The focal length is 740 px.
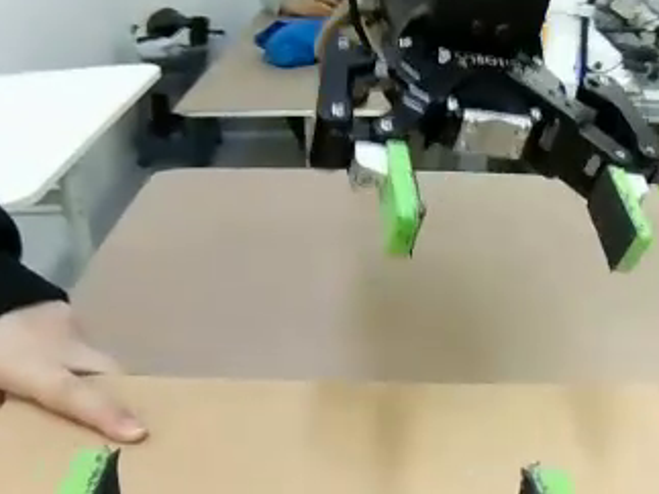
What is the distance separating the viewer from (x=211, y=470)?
0.311m

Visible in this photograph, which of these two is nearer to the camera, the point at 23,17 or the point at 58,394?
the point at 58,394

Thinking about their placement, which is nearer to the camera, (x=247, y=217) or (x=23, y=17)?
(x=247, y=217)

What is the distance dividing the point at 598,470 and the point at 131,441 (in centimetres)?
21.2

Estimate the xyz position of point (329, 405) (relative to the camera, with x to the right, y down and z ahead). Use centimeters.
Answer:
(0.0, 7.5, 34.6)

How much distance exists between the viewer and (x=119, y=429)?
326 millimetres

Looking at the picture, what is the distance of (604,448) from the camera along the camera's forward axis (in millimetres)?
310

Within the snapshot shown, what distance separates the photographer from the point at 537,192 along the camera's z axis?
30.49 inches

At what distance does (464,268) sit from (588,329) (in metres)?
0.129

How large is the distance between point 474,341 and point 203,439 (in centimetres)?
28.5

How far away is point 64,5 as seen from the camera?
2.360 m

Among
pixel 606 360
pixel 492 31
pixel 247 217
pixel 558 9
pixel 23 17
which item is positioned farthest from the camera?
pixel 23 17

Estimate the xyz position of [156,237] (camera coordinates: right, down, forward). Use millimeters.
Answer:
(-172, -10, 721)

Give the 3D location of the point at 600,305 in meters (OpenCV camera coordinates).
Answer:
(0.226, 0.046, 0.587)

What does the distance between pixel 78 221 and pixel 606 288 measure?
815 mm

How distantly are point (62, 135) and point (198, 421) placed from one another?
79.2 centimetres

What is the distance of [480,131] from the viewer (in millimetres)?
291

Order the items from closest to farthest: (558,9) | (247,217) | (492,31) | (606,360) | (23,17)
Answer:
(492,31) < (606,360) < (247,217) < (558,9) < (23,17)

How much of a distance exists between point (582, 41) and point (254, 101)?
2.413 ft

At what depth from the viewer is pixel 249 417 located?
1.111 feet

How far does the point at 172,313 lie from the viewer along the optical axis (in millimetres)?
606

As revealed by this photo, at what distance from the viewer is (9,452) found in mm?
322

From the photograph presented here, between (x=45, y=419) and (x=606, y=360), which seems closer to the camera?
(x=45, y=419)
